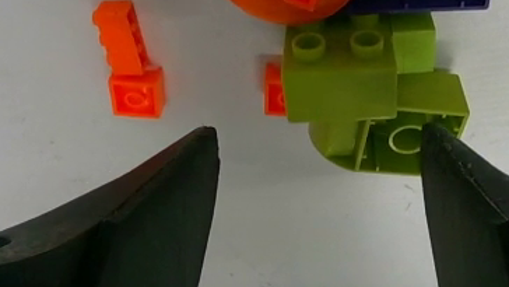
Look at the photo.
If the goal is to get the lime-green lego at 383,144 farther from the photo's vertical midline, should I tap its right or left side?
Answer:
left
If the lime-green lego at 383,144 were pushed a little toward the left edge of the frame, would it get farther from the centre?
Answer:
no
